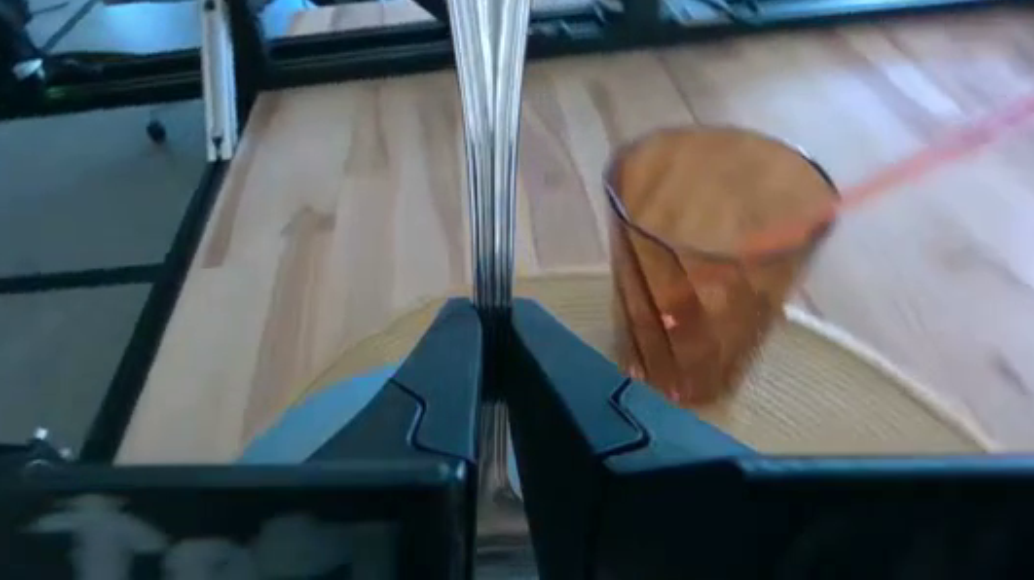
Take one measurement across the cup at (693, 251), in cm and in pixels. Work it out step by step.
Real size ≈ 7.4 cm
Edges: (612, 207), (783, 300)
Size in pixels = √((783 - 612)² + (300 - 207)²) = 195 px
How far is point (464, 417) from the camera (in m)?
0.067
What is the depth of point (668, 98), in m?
0.508
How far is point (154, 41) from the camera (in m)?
0.635
